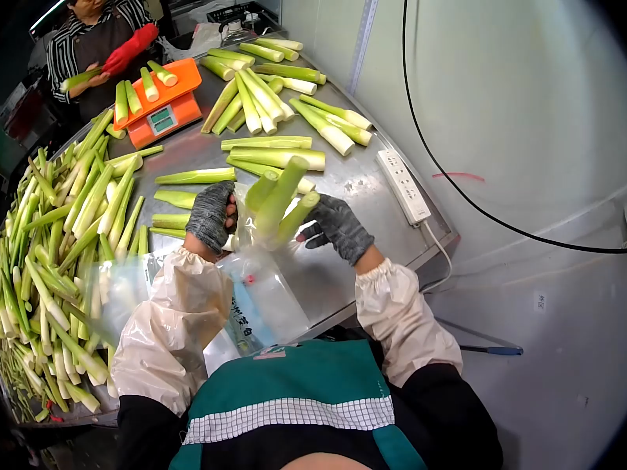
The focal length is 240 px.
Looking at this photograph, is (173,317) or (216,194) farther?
(216,194)

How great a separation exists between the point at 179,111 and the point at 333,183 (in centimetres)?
50.3

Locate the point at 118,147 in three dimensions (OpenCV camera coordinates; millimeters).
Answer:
(-705, -325, 619)

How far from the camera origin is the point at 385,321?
309 mm

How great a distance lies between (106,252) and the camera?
17.34 inches

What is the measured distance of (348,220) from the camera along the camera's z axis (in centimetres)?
33.0

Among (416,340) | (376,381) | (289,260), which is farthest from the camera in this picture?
(289,260)

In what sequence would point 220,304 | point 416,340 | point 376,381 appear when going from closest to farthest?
point 376,381 < point 416,340 < point 220,304

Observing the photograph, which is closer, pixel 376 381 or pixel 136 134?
pixel 376 381

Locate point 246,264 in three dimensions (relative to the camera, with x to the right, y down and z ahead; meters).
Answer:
(-0.142, 0.063, 0.497)

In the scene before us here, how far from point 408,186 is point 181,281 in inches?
21.37

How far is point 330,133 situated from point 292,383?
582mm

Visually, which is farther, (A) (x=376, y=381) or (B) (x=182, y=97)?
(B) (x=182, y=97)

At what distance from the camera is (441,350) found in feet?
0.936

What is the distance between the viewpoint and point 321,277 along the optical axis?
530 millimetres

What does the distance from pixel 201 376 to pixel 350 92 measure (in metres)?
0.875

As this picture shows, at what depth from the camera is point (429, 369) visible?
26.7cm

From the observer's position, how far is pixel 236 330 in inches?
18.39

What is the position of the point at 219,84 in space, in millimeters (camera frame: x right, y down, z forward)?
(-325, -532, 678)

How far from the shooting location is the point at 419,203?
0.560 m

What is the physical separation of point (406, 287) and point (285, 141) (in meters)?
0.452

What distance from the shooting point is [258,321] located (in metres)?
0.479

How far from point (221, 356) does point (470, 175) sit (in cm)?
69.0
